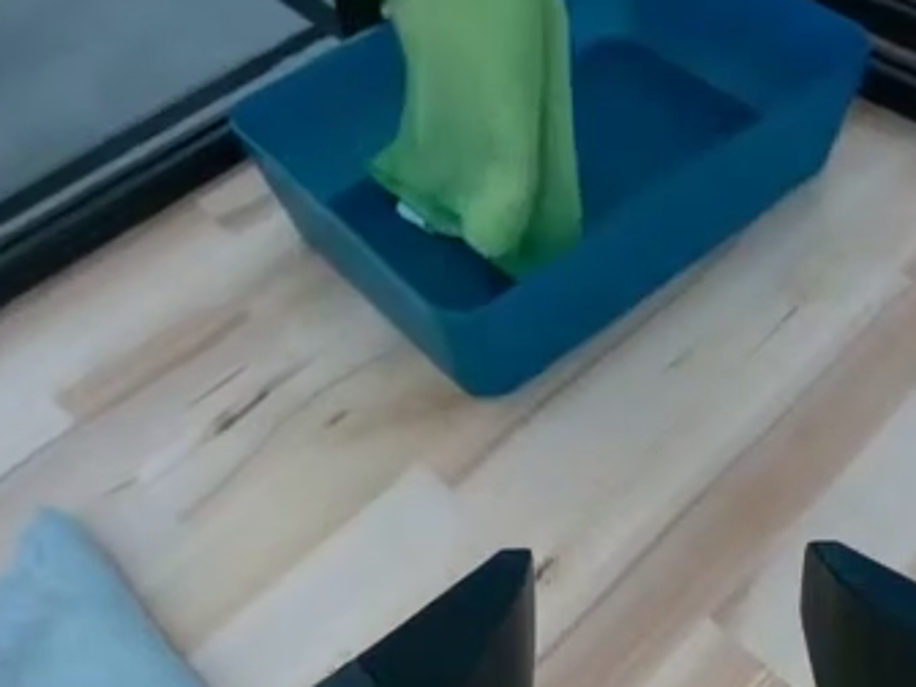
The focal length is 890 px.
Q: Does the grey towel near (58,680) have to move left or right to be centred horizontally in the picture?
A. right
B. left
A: A. right
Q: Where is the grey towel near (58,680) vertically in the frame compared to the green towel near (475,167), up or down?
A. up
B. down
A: B. down
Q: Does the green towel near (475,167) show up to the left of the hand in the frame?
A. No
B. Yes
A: B. Yes
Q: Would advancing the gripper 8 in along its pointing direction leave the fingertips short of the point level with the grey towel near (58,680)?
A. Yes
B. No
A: B. No
